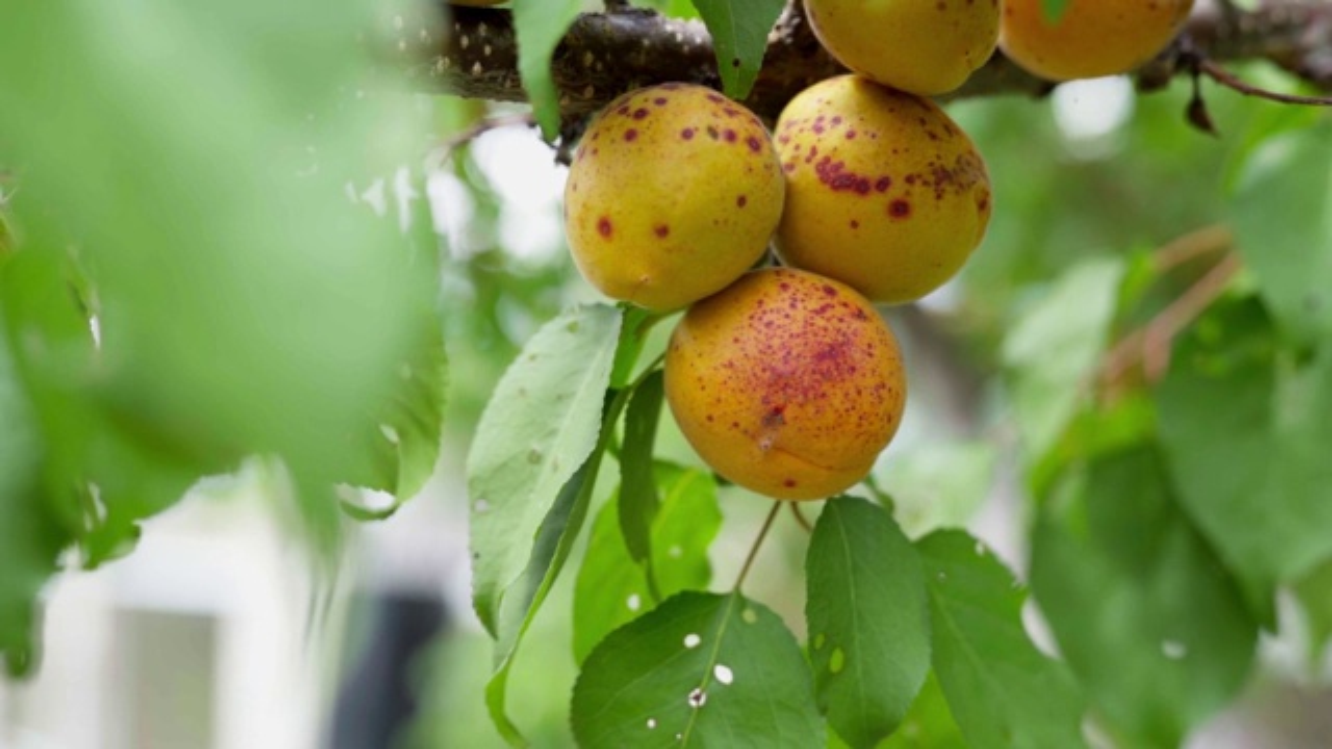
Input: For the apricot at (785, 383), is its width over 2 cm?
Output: yep
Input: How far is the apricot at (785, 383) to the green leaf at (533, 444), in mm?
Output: ~50 mm
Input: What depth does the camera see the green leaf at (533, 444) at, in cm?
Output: ~42.3 cm
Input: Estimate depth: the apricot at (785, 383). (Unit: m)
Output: ~0.406 m
